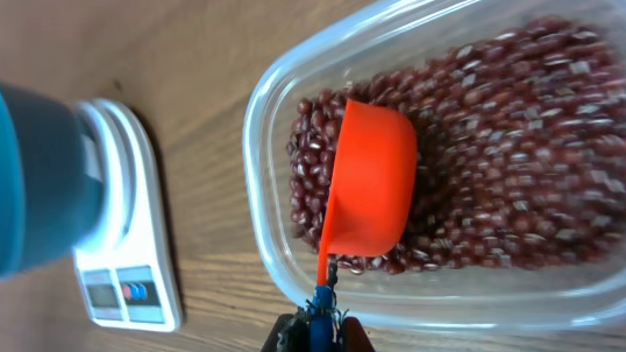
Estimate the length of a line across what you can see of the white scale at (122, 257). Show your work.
Physical span: about 21.8 cm
Edge pixels: (96, 100), (135, 329)
Apparent span = sqrt((135 - 96)^2 + (329 - 100)^2) = 232 px
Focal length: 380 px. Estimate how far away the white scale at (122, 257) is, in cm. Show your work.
Depth = focal length * physical span / apparent span = 380 * 21.8 / 232 = 35.7 cm
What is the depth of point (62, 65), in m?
0.45
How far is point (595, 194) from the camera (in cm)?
13.1
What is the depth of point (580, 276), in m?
0.13
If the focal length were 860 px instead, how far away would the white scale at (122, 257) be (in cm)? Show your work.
Depth = focal length * physical span / apparent span = 860 * 21.8 / 232 = 80.8 cm
